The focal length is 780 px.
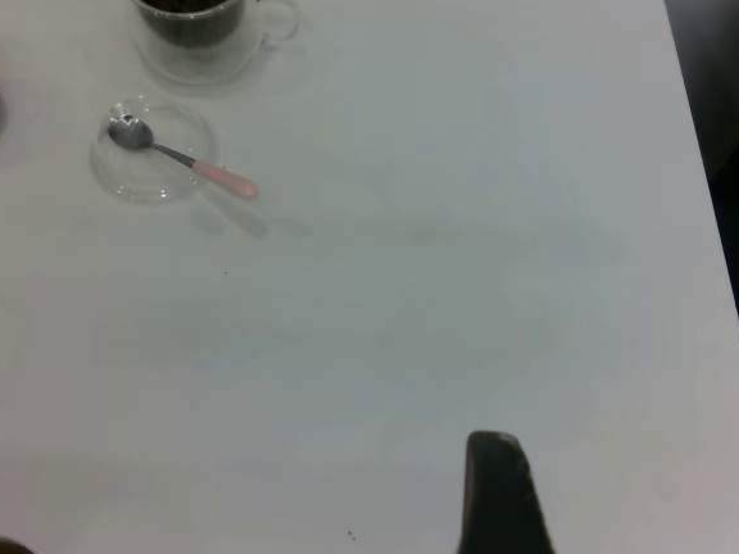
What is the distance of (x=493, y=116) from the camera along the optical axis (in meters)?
0.58

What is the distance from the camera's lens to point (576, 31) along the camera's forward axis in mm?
620

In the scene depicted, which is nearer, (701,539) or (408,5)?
(701,539)

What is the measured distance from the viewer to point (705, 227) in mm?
543

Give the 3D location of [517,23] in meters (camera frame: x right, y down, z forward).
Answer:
(0.116, -0.200, 0.621)

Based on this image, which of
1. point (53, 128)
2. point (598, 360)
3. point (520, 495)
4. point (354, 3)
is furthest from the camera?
point (354, 3)

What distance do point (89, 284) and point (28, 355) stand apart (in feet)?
0.19

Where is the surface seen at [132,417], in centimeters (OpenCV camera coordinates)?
(-13.9, 8.3, 45.8)

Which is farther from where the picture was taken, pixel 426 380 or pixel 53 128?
pixel 53 128

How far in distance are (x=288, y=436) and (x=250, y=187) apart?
0.571 ft

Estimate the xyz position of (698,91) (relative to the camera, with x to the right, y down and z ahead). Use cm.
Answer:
(43.4, -24.5, 105.2)

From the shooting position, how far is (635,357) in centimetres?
49.5

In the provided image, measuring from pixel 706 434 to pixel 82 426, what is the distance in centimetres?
36.8

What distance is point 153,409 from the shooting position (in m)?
0.46

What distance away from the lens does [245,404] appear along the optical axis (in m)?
0.47

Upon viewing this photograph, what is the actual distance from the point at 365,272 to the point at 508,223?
0.347 ft

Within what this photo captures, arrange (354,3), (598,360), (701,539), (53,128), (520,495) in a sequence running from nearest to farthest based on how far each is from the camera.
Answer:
(520,495) < (701,539) < (598,360) < (53,128) < (354,3)

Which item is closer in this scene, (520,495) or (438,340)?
(520,495)

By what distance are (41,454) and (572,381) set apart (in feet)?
1.04

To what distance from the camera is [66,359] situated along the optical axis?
471 millimetres

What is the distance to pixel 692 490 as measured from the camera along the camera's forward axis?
0.46 meters

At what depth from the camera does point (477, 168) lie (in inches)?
21.83

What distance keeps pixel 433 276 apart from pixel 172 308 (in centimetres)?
16.9
